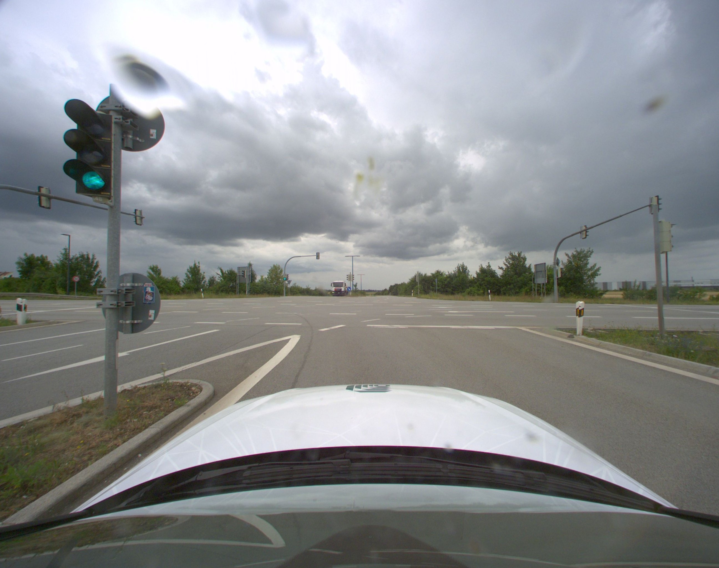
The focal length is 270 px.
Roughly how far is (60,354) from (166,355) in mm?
2699

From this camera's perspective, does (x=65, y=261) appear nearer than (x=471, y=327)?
No

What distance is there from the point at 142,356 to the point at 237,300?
2197 cm

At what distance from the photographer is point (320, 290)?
75.6m

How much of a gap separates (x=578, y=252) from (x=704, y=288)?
12.1 m

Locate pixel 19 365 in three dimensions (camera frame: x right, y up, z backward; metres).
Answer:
(-6.95, -1.65, -5.41)

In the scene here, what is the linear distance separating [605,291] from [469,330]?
1261 inches

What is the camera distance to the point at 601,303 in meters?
22.6

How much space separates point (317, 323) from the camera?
10.6 m

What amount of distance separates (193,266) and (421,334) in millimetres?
41291

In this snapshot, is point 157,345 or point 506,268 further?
point 506,268

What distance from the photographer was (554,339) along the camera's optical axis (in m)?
7.47

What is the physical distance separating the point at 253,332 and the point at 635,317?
1674cm

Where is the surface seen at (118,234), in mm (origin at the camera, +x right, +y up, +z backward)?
(-2907, 559, -3180)

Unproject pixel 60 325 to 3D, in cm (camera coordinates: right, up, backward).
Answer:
(-1170, -165, -1036)

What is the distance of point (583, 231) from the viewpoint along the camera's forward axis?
847 inches

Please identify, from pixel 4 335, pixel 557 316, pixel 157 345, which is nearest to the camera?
pixel 157 345

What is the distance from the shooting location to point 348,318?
12.2 meters

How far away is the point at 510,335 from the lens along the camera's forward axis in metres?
8.05

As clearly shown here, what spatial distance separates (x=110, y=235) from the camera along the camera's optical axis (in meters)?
3.15

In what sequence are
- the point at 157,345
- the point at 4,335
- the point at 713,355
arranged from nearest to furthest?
the point at 713,355 → the point at 157,345 → the point at 4,335

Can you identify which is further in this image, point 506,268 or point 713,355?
point 506,268

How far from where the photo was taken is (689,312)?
50.2ft
